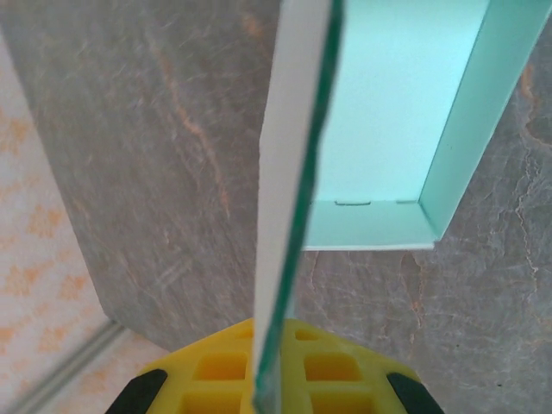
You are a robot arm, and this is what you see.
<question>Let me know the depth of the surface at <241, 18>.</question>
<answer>25.1 cm.</answer>
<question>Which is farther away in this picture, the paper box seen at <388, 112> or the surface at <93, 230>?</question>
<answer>The surface at <93, 230>.</answer>
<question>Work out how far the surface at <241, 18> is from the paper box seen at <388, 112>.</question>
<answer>13.1 cm.</answer>
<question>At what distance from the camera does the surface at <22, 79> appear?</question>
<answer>41.9 cm.</answer>
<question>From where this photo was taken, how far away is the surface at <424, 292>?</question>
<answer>29.2 cm.</answer>
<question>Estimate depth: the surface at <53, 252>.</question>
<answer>54.2 cm.</answer>
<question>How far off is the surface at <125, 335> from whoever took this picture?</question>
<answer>68.0 cm.</answer>
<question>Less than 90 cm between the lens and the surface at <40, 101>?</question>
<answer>Yes.</answer>
